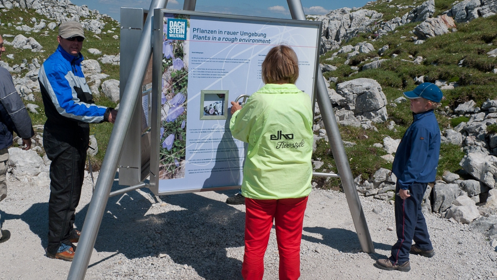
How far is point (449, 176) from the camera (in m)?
6.262
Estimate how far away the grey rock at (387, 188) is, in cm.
612.9
